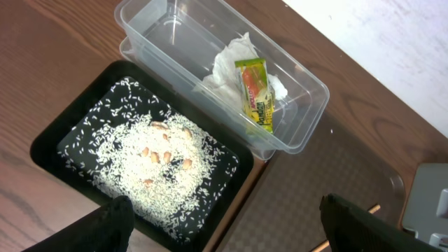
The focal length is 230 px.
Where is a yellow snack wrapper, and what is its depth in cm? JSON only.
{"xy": [250, 67], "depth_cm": 39.0}
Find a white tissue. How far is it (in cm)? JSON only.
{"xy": [221, 82], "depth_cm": 40.4}
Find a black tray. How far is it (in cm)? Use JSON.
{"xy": [58, 136], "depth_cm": 33.0}
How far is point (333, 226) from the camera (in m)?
0.086
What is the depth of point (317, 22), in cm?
51.5
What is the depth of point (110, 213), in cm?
7.8
